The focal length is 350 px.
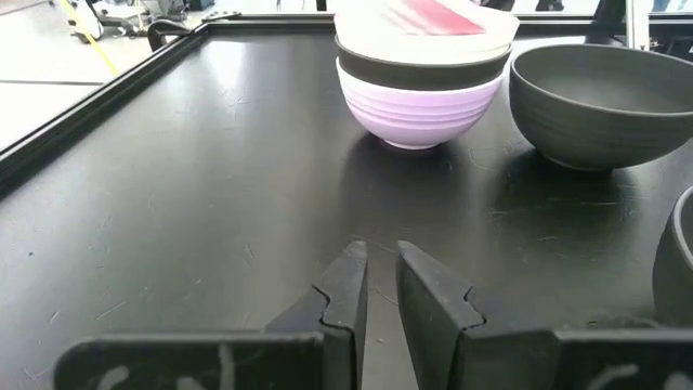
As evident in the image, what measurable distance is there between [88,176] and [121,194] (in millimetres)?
56

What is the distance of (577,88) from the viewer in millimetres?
339

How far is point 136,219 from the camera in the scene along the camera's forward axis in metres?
0.282

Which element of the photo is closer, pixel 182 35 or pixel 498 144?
pixel 498 144

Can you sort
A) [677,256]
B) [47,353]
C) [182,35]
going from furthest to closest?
[182,35] > [47,353] > [677,256]

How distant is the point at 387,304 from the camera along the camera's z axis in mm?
215

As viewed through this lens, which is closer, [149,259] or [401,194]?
[149,259]

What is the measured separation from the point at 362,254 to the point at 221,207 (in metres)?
0.225

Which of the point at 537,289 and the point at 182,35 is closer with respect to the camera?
the point at 537,289

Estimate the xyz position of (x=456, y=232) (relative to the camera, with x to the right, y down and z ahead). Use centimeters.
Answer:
(8.0, 2.5, 26.1)

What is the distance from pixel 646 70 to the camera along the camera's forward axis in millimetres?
305

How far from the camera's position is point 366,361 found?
18.9 cm

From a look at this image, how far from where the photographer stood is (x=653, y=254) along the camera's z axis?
0.239 metres

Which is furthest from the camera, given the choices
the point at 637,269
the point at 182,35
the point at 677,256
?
the point at 182,35

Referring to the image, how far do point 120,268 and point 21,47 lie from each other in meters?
4.745

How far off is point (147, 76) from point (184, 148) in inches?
9.15

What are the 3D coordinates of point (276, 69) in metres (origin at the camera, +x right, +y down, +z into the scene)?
(-0.109, -0.192, 0.523)

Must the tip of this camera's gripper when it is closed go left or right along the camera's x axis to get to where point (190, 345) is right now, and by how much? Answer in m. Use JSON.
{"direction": "left", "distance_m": 0.026}

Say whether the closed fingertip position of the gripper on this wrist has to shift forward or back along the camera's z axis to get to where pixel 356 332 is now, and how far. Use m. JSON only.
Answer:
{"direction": "back", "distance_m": 0.040}

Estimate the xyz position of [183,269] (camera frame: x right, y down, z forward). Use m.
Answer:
(-0.115, 0.049, 0.242)

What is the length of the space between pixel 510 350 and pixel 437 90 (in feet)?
0.772

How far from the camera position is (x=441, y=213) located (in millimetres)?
276

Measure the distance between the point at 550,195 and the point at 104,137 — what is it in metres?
0.455

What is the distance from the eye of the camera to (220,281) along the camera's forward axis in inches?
9.19

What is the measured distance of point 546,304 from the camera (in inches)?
8.31

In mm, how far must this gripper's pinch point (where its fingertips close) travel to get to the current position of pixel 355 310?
45

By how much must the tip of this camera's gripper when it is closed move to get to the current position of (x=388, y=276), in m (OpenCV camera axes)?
(0.016, 0.033, 0.122)
